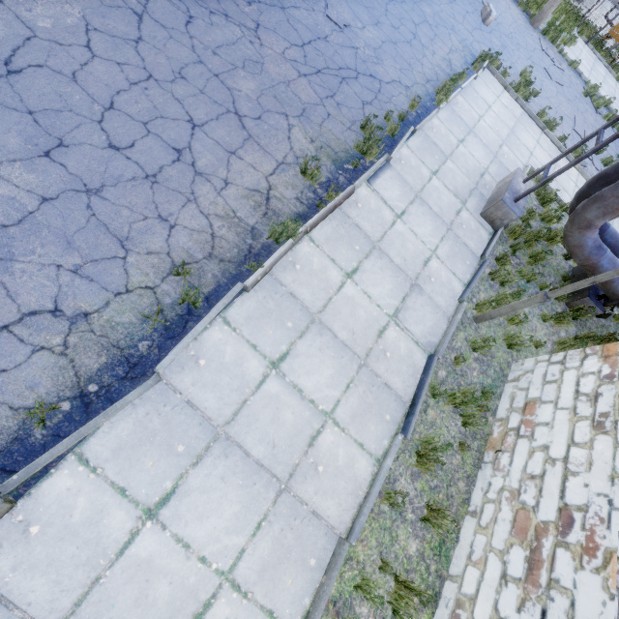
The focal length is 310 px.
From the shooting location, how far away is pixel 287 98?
5.95 meters

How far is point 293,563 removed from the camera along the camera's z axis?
3.46 meters

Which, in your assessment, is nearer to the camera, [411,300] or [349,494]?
[349,494]

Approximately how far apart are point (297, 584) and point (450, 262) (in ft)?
19.1

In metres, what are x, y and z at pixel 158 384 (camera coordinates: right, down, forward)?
(-1.70, 0.84, 3.48)

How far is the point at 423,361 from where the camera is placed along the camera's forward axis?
521 centimetres

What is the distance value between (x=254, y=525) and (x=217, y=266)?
10.4ft

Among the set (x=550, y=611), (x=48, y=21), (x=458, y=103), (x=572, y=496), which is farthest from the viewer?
(x=458, y=103)

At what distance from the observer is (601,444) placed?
3900 millimetres

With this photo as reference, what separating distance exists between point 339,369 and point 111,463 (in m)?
2.88

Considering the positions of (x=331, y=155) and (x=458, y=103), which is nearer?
(x=331, y=155)

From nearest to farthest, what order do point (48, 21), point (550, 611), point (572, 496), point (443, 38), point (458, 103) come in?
point (550, 611)
point (572, 496)
point (48, 21)
point (458, 103)
point (443, 38)

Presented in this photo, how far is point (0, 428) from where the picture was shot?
284 cm

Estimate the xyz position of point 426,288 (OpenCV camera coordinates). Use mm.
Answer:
(2192, -391, 5820)

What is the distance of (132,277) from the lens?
3742 millimetres

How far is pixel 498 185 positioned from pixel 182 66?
25.0 feet

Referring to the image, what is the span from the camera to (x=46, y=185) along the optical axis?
3678mm

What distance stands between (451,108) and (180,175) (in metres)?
8.03

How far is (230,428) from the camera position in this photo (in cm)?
364

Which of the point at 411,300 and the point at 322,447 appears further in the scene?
the point at 411,300

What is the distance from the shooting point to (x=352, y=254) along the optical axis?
5.33 m

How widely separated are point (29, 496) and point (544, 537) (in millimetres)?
5442

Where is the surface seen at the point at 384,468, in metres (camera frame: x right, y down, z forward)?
(1.00, 2.13, 4.14)
